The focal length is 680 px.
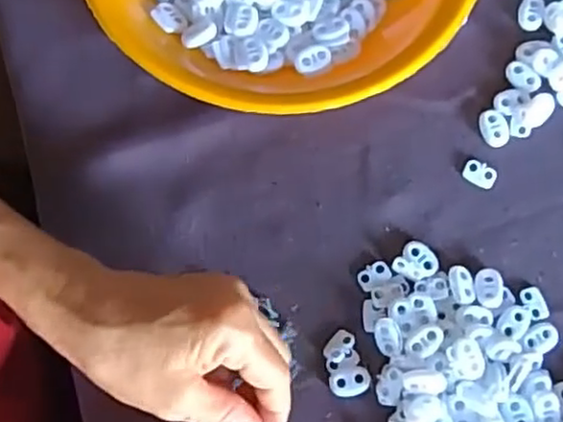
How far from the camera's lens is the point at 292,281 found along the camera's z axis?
0.392 metres

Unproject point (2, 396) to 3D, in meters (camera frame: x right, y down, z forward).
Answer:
(-0.152, 0.101, 0.368)

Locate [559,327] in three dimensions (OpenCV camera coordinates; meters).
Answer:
(0.157, 0.066, 0.386)

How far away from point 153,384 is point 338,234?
0.150m

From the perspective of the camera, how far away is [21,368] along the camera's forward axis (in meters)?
0.387

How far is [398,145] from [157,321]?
19.3 cm

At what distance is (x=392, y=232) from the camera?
0.398 meters

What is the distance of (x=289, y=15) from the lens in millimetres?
406

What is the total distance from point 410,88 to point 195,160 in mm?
139

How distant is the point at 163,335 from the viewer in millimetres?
290

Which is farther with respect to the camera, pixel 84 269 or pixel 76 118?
pixel 76 118

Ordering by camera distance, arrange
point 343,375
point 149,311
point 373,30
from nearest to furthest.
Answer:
1. point 149,311
2. point 343,375
3. point 373,30

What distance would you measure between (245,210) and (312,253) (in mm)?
47

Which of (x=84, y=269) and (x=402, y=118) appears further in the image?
(x=402, y=118)

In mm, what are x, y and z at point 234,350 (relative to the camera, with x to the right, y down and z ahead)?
(-21, 61, 298)

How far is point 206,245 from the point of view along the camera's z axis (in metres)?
0.396

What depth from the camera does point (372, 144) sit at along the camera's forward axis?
41.0 cm

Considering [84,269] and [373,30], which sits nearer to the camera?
[84,269]

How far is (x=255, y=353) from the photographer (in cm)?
30.3

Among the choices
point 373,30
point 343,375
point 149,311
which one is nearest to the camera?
point 149,311

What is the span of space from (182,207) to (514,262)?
0.644ft

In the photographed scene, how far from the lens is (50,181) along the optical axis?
15.41 inches

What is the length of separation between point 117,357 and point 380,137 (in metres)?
0.206
